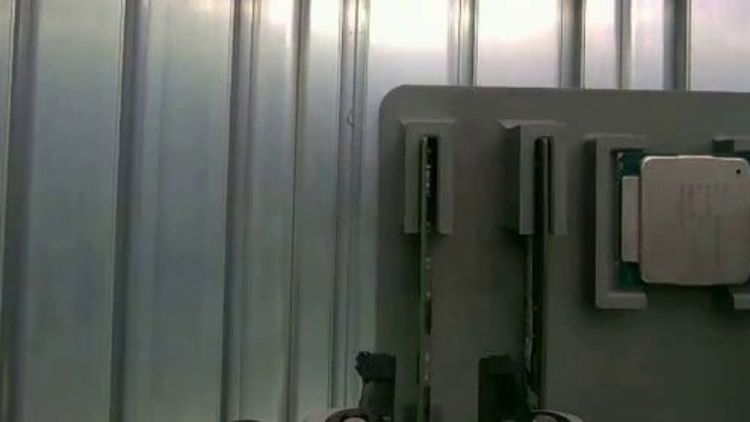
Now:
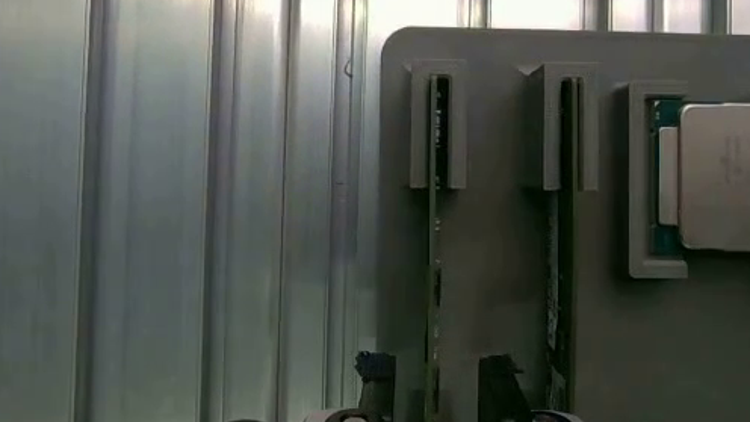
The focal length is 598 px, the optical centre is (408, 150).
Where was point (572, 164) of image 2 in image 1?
[543, 210]
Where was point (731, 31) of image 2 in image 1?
[689, 86]
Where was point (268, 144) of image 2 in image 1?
[278, 185]
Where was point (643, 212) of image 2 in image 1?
[608, 251]
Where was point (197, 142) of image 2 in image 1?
[216, 183]
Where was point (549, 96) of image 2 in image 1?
[524, 152]
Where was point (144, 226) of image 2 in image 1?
[169, 257]
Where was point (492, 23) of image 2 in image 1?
[477, 77]
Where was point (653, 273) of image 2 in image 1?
[617, 304]
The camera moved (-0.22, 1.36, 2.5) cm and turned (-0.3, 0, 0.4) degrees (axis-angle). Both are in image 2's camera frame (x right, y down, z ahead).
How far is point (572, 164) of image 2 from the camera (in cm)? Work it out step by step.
Same point in image 1: (543, 210)
Lens distortion: small
Without the rotation = (543, 210) rotated by (0.3, 0, -0.4) degrees = (543, 206)
Shift in y = 206 - 164 = 42 px
Pixels from centre = 206 - 150 = 56 px
Depth = (focal length * move down - pixels from centre * move ahead) / shift = (598 * 1.36 - 56 * 2.5) / 42 = (813.28 - 140) / 42 = 673.28 / 42 = 16.0 cm
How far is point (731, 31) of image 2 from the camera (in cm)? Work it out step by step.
Same point in image 1: (689, 86)
Lens distortion: small
Without the rotation = (689, 86) rotated by (0.3, 0, -0.4) degrees = (689, 81)
Shift in y = 81 - 31 = 50 px
Pixels from centre = 81 - 150 = -69 px
Depth = (focal length * move down - pixels from centre * move ahead) / shift = (598 * 1.36 - (-69) * 2.5) / 50 = (813.28 - (-172.5)) / 50 = 985.78 / 50 = 19.7 cm
